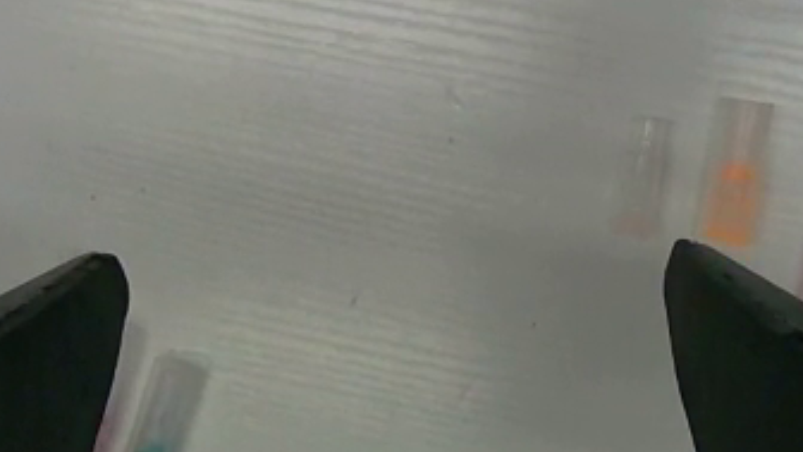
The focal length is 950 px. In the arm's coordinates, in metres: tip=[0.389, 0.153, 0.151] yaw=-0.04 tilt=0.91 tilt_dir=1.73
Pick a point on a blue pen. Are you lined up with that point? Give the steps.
Blue pen: pixel (178, 381)
Spot straight below the gripper: (517, 218)
Gap right in the picture ≈ -0.109 m
Gap up in the picture ≈ -0.052 m
Picture right, in the arm's axes = (cos(yaw), sin(yaw)) = (cos(-0.04), sin(-0.04)) = (0.999, -0.040)
Picture up, in the arm's axes = (-sin(yaw), cos(yaw)) = (0.040, 0.999)
Move = gap right · picture right + gap up · picture up = -0.109 · (0.999, -0.040) + (-0.052) · (0.040, 0.999) = (-0.111, -0.048) m
New position = tip + move = (0.389, 0.153) + (-0.111, -0.048) = (0.278, 0.105) m
Length of the move = √((-0.111)² + (-0.048)²) = 0.121 m
Lined up (within 0.02 m)? 0.121 ≥ 0.02, so no
